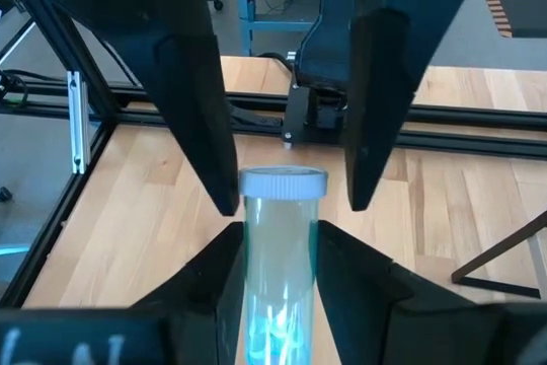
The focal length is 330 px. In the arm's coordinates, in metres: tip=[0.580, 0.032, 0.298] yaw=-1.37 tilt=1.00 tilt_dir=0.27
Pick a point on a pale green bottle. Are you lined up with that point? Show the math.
Pale green bottle: pixel (282, 253)
Going straight down, the gripper lands at: (283, 235)
Offset right in the image ≈ 0.000 m
Offset up in the image ≈ -0.011 m
Image right, in the arm's axes = (cos(yaw), sin(yaw)) = (cos(-1.37), sin(-1.37)) = (0.199, -0.980)
Image up, in the arm's axes = (-sin(yaw), cos(yaw)) = (0.980, 0.199)
Move = offset right × image right + offset up × image up = 0.000 × (0.199, -0.980) + (-0.011) × (0.980, 0.199) = (-0.011, -0.002) m
Goal = tip + move = (0.580, 0.032) + (-0.011, -0.002) = (0.569, 0.030) m
Length of the move = √((-0.011)² + (-0.002)²) = 0.011 m
Lined up (within 0.02 m)? 0.011 < 0.02, so yes
